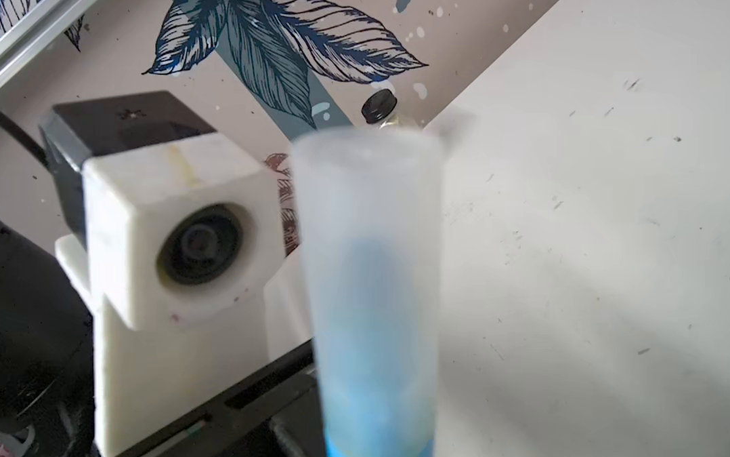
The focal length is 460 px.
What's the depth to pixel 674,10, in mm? Approximately 489 millimeters.
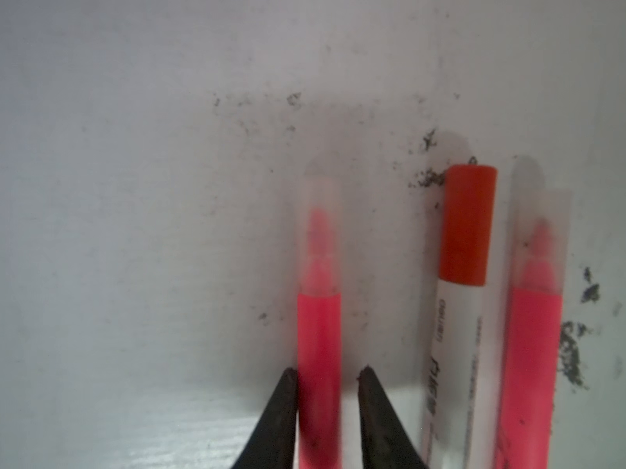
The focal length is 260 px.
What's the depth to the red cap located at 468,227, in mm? Approximately 86 millimeters.
